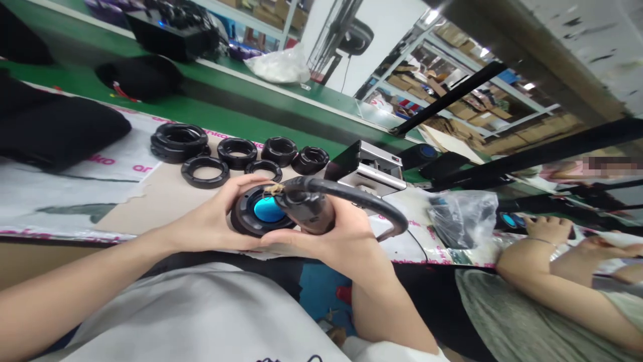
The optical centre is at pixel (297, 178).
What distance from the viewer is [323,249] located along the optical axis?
0.147 meters

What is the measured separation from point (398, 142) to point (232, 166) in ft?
2.970

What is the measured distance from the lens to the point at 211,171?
336mm

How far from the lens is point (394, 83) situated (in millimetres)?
1633

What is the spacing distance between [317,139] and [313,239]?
461 millimetres

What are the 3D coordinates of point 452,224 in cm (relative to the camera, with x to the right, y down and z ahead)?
(44.6, 17.6, 45.2)

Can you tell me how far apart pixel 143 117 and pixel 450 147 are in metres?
1.475

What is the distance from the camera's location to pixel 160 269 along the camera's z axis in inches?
14.20

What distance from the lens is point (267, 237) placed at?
155 mm

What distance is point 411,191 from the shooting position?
56.6 cm

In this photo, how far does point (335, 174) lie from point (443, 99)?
2.169 feet

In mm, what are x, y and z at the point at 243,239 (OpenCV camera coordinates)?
(-62, 92, 178)

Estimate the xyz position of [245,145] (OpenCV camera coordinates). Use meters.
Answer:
(-0.118, -0.099, 0.355)

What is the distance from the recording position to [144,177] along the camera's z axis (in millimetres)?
286

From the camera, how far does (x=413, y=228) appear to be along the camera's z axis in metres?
0.457

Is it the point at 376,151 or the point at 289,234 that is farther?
the point at 376,151

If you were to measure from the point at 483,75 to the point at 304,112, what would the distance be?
646 millimetres

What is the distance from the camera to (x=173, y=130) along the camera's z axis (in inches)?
11.85

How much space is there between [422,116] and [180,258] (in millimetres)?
1125
